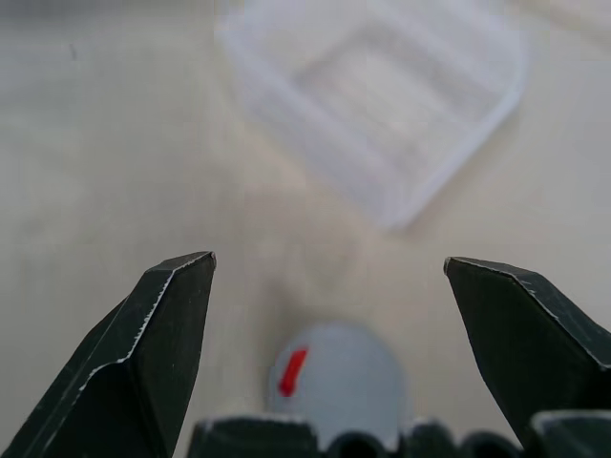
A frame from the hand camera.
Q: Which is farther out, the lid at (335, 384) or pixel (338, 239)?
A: Pixel (338, 239).
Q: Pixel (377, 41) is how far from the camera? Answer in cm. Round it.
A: About 22 cm.
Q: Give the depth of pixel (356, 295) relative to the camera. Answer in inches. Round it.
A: About 6 in.
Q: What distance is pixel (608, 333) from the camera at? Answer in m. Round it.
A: About 0.06 m.
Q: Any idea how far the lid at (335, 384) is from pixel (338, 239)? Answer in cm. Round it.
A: About 6 cm.
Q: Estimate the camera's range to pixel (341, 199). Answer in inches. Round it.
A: About 7 in.
